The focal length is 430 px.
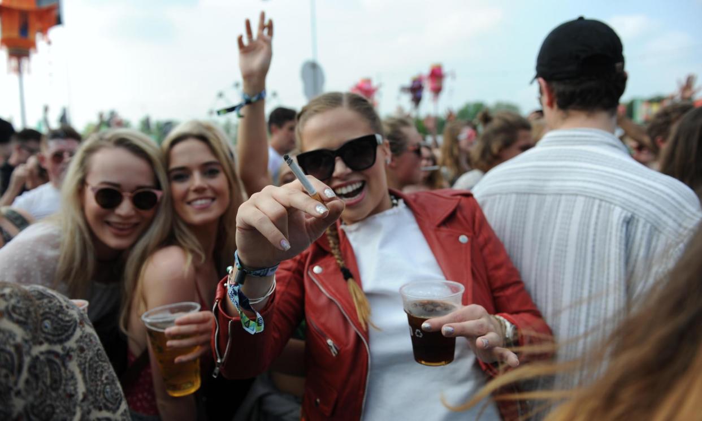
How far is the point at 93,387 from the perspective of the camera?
111 cm

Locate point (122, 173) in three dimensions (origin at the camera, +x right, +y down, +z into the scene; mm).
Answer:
(-1299, -213, 2434)

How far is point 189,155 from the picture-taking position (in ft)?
8.62

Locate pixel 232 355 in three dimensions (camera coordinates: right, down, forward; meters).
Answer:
(-0.44, 0.54, 1.59)

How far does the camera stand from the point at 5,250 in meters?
2.15

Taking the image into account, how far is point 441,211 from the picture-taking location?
206cm

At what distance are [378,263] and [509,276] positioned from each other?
584 millimetres

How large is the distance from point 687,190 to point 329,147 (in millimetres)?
1617

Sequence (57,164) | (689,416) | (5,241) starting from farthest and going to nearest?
(57,164) → (5,241) → (689,416)

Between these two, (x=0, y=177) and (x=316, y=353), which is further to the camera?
(x=0, y=177)

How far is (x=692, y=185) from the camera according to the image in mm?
2781

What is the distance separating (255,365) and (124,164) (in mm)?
1508

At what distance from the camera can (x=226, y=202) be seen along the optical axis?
2729 mm

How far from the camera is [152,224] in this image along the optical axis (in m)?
2.52

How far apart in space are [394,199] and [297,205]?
103 cm

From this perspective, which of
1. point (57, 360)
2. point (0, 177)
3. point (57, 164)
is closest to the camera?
point (57, 360)

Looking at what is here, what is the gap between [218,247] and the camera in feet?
9.14

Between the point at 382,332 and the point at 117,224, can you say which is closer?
the point at 382,332

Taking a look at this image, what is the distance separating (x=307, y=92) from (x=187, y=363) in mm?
6909

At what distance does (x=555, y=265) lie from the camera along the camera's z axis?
202 centimetres

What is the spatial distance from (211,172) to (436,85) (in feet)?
55.9

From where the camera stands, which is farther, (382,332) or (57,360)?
(382,332)

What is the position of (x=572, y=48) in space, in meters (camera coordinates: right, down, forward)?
(1.09, -0.80, 2.10)
